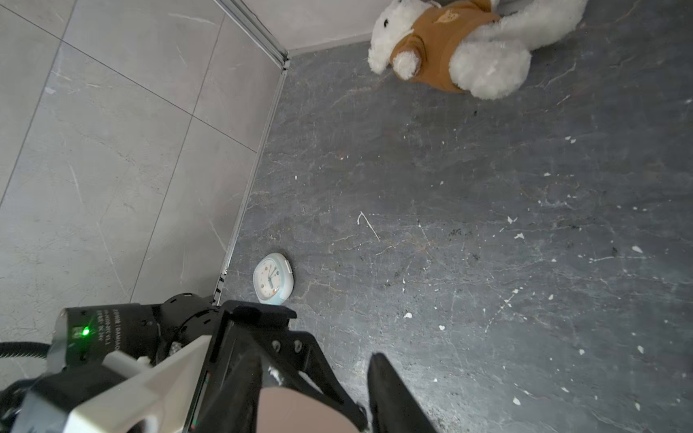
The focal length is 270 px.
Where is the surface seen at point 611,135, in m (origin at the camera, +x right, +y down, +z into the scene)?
(0.344, -0.101, 0.399)

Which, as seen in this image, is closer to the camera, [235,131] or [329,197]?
[329,197]

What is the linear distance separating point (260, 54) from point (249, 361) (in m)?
0.868

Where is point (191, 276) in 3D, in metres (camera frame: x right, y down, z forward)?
(-0.432, 0.156, 0.714)

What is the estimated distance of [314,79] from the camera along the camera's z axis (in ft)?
2.280

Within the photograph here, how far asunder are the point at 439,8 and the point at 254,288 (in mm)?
649

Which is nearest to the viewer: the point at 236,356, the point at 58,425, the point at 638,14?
the point at 58,425

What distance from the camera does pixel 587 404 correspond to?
1.178ft

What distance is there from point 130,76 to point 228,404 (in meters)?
0.694

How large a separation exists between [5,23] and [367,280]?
2.356 feet

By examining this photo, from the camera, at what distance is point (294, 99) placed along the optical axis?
2.358 feet

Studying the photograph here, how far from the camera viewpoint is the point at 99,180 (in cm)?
50.2

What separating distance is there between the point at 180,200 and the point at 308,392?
2.161ft

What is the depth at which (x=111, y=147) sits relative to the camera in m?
0.510

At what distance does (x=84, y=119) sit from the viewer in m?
0.465

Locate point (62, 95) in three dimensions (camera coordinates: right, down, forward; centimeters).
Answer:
(-51.8, -20.8, 43.3)

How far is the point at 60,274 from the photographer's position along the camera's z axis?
479mm

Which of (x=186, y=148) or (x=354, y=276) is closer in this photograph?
(x=354, y=276)

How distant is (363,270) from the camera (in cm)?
52.3

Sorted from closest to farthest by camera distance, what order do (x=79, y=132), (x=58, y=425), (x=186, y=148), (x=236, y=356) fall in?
(x=58, y=425), (x=236, y=356), (x=79, y=132), (x=186, y=148)

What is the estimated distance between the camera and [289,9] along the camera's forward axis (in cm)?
64.7

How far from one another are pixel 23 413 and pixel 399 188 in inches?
19.63
